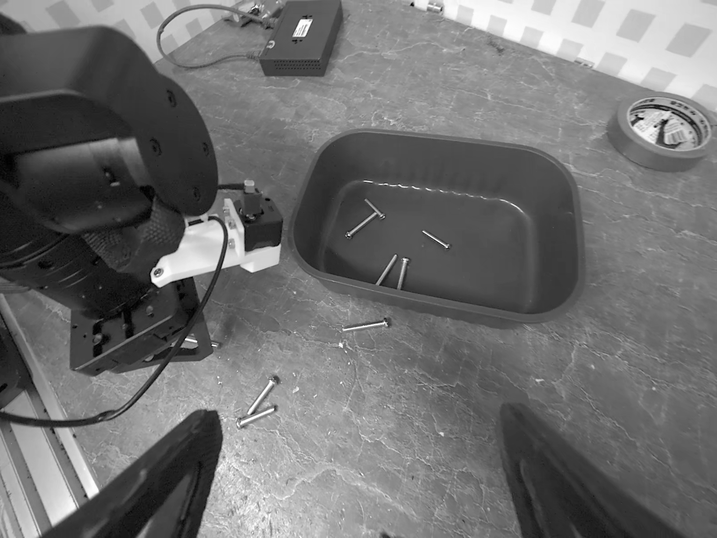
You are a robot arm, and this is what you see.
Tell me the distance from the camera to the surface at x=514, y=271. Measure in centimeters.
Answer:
30 cm.
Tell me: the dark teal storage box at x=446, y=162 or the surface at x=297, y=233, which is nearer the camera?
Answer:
The surface at x=297, y=233.
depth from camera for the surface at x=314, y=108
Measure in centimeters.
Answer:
44 cm.
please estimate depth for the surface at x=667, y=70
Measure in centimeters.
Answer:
40 cm.
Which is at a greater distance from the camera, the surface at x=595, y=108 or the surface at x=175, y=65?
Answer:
The surface at x=175, y=65.
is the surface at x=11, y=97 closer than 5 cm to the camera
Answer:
No.
